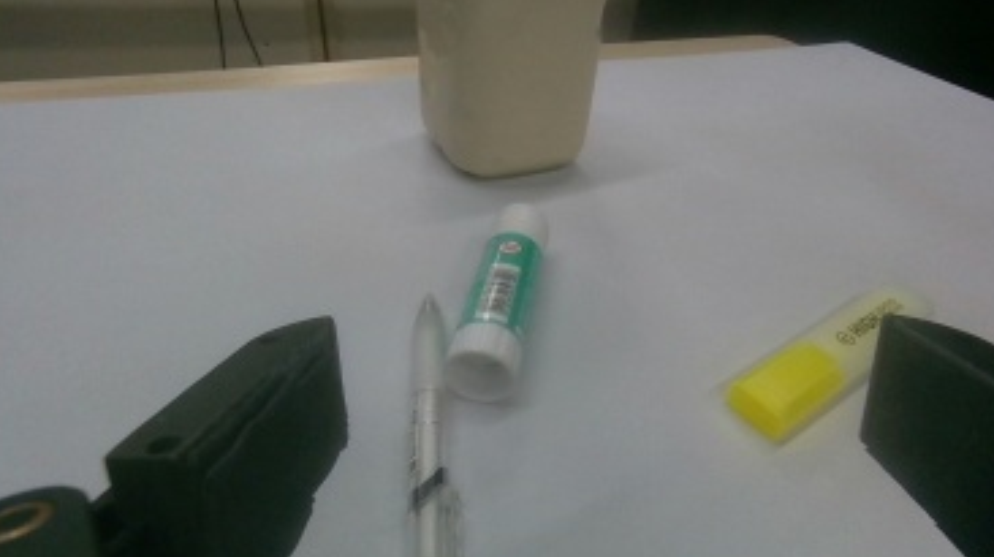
I'm curious how wide the glue stick at column 484, row 357 is. Report lengths in meters. Answer in a sentence.
=> To fit around the glue stick at column 484, row 357, the fingers should spread 0.022 m.
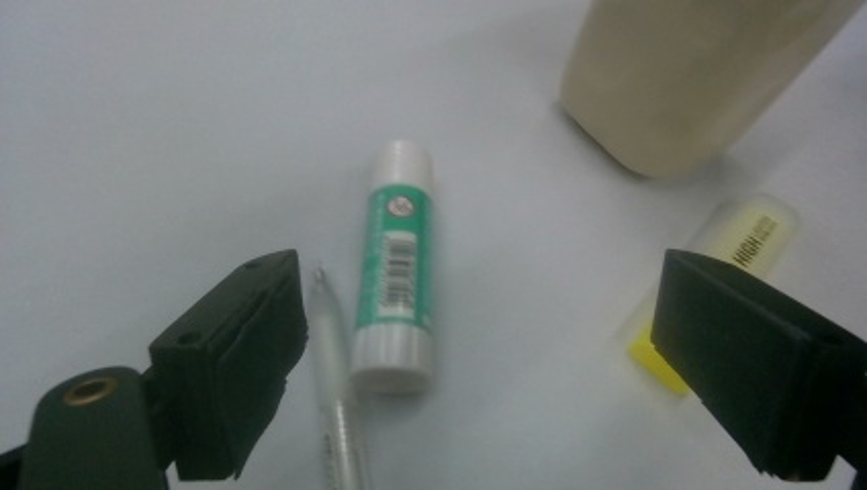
I'm curious how wide the green glue stick at column 393, row 346 is. Report lengths in meters. Answer in a sentence.
=> To fit around the green glue stick at column 393, row 346, the fingers should spread 0.023 m.
